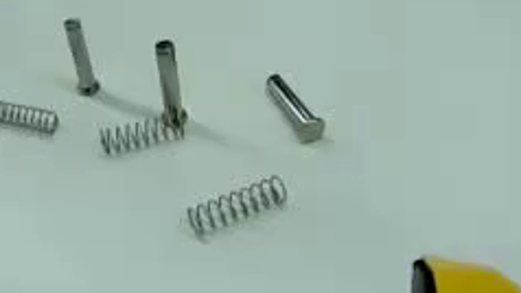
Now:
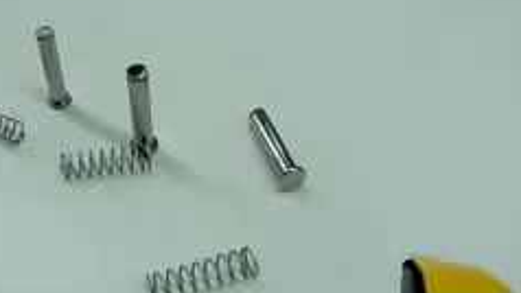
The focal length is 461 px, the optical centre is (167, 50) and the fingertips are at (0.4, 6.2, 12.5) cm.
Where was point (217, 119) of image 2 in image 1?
[238, 88]
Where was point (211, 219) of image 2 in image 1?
[243, 173]
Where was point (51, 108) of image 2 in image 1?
[81, 96]
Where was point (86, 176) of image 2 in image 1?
[124, 148]
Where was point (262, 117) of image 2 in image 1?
[279, 82]
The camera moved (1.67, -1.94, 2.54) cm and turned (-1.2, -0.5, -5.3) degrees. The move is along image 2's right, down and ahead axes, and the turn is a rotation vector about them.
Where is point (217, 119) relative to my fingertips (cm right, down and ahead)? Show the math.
Same point in image 1: (238, 88)
Lens distortion: small
Corrected for the turn = (238, 88) rotated by (1.2, 0.5, 5.3) degrees = (239, 85)
Shift in y = 85 - 119 = -34 px
Pixels from centre = 85 - 50 = 35 px
Depth = (focal length * move down - pixels from centre * move ahead) / shift = (461 * (-1.94) - 35 * 2.54) / (-34) = (-894.34 - 88.9) / (-34) = -983.24 / (-34) = 28.9 cm
Right of the camera = (x - centre x) * depth / focal length = (217 - 167) * 28.9 / 461 = 3.1 cm
Down from the camera = (y - centre y) * depth / focal length = (119 - 50) * 28.9 / 461 = 4.3 cm
From the fingertips = (right, down, depth) - fingertips = (3.1, 4.3, 28.9) - (0.4, 6.2, 12.5) = (2.7, -1.9, 16.4) cm
Would the fingertips close on that exact spot? no
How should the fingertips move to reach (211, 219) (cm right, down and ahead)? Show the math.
Same point in image 1: (243, 173)
Lens distortion: too large to triangulate
Estimated depth: about 22.8 cm
Right of the camera: about 2.3 cm
Down from the camera: about 8.8 cm
From the fingertips = (right, down, depth) - fingertips = (2.3, 8.8, 22.8) - (0.4, 6.2, 12.5) = (1.9, 2.6, 10.3) cm
Would the fingertips close on that exact spot? no
